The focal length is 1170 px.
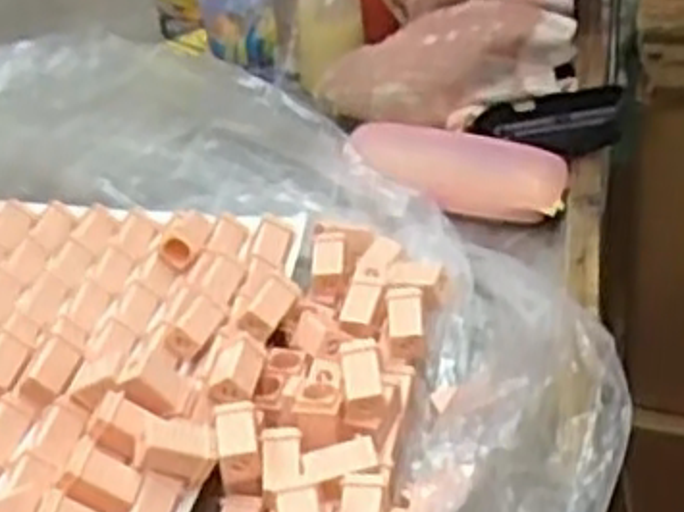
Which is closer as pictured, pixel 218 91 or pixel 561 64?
pixel 218 91

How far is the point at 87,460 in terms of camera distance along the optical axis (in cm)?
53.3

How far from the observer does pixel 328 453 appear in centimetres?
55.2

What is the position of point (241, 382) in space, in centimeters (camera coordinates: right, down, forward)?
(-5.1, 6.5, 59.9)

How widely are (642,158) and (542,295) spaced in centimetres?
30.4

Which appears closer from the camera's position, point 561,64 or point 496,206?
point 496,206

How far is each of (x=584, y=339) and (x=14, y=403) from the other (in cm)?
29.3

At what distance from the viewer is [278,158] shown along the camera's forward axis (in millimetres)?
780

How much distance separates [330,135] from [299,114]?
2.4 cm

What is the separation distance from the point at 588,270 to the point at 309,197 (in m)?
0.19

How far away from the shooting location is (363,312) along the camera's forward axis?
647 mm

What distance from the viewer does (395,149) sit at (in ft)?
2.56

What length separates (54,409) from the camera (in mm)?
588

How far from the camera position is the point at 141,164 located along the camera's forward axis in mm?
768

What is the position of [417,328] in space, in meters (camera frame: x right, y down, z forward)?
(0.041, 0.039, 0.629)

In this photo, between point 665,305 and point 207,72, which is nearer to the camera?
point 207,72

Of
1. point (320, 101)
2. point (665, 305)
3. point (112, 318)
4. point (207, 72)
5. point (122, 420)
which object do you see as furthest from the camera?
point (665, 305)

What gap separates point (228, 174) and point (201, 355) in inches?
7.50

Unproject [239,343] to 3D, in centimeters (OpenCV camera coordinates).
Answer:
(-5.3, 4.6, 60.7)

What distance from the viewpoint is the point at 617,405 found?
1.784 ft

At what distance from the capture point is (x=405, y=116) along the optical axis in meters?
0.82

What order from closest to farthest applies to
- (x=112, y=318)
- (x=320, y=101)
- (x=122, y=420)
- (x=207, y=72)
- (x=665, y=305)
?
(x=122, y=420) < (x=112, y=318) < (x=207, y=72) < (x=320, y=101) < (x=665, y=305)

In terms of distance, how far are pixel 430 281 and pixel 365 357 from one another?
0.404 feet
